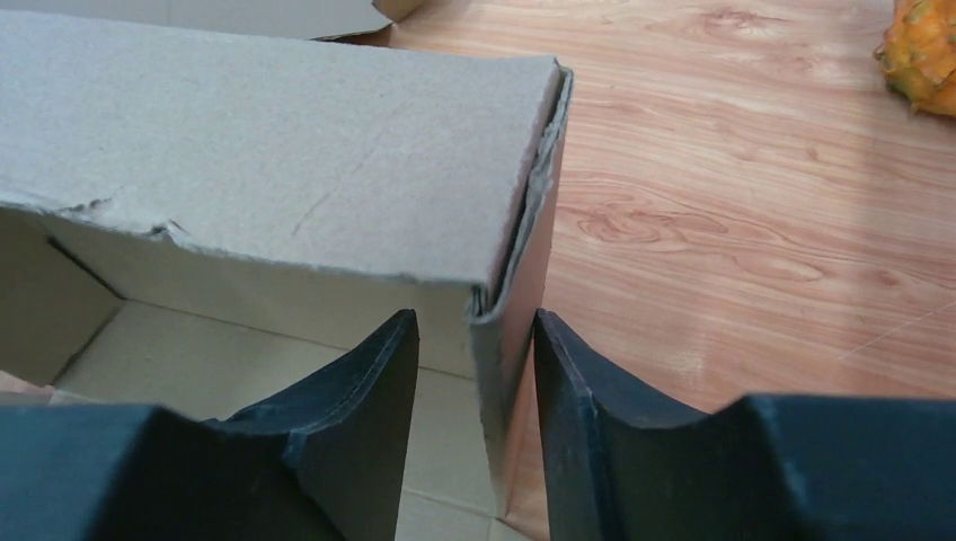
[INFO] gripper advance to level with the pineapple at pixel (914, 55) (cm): 17.7
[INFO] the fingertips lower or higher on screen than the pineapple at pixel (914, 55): lower
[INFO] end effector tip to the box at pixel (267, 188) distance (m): 0.068
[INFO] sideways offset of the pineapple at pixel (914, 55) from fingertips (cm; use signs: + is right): +24.8
